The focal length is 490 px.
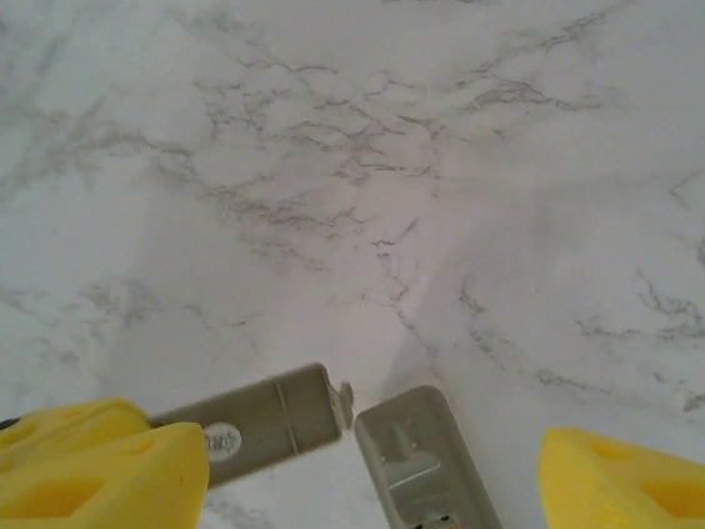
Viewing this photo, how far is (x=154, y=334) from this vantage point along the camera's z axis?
343 millimetres

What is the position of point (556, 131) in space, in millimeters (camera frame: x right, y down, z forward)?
(97, -63, 230)

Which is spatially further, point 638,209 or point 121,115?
point 121,115

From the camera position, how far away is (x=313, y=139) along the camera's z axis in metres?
0.30

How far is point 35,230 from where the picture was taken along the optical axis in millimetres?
432

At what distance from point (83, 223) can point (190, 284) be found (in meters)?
0.14

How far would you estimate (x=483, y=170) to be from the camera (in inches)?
9.65

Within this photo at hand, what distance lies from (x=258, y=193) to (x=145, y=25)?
198 millimetres

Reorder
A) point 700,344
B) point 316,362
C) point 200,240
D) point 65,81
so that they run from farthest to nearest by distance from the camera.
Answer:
point 65,81, point 200,240, point 316,362, point 700,344

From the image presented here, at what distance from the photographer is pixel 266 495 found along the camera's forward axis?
0.924 ft

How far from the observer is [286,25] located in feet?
1.06

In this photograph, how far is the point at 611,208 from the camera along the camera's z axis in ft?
0.70

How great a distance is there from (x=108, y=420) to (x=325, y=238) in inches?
7.18

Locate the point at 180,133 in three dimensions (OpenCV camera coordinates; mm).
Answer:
(-124, -95, 358)

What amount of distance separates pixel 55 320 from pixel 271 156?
23.5 cm

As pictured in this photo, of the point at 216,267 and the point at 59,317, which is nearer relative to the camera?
the point at 216,267

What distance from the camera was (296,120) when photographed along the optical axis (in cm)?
30.8

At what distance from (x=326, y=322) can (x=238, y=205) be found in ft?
0.34

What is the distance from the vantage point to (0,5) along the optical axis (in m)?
0.52

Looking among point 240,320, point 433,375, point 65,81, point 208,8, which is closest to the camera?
point 433,375

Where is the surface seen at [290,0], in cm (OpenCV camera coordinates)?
(-4.1, -17.5, 32.4)

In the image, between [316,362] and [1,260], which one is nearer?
[316,362]

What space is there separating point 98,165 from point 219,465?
34.9cm
